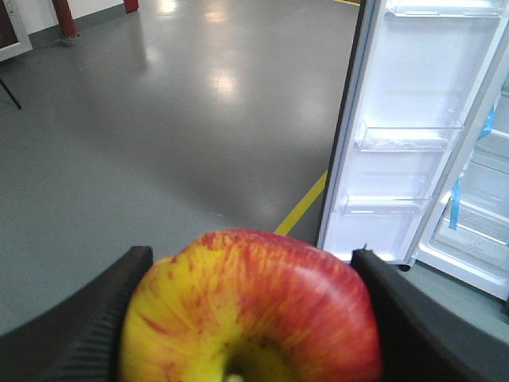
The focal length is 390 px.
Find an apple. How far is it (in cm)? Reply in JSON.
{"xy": [250, 305], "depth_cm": 8.9}
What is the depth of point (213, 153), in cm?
217.7
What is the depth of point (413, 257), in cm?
156.6
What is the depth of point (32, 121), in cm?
237.8
